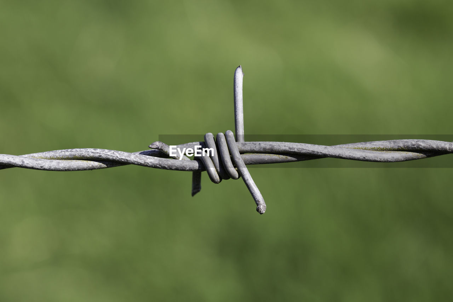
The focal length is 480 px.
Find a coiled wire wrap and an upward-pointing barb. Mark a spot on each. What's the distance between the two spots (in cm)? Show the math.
Coiled wire wrap: at (222, 164), depth ≈ 11.2 cm
Upward-pointing barb: at (239, 104), depth ≈ 11.0 cm
Difference across the image ≈ 1.4 cm
Depth difference = 11.2 − 11.0 = 0.2 cm
Total distance = √(difference across the image² + depth difference²) = √(1.4² + 0.2²) = 1.4 cm
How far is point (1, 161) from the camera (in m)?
0.112
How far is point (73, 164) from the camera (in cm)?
11.3
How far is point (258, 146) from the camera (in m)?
0.113
